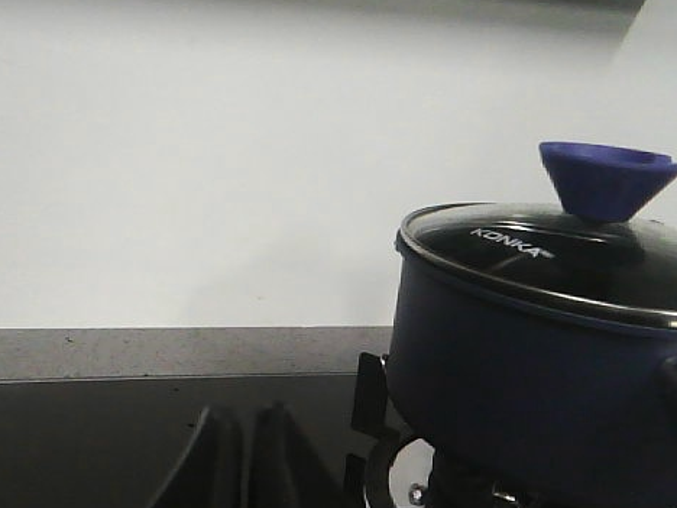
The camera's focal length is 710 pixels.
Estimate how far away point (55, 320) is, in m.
0.563
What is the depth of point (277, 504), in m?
0.083
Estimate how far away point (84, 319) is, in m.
0.569
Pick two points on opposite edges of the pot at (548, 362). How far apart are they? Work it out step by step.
Actual size ≈ 15.3 cm
Edge pixels: (548, 144), (548, 500)
Size in the image = 500 − 144 = 356 px
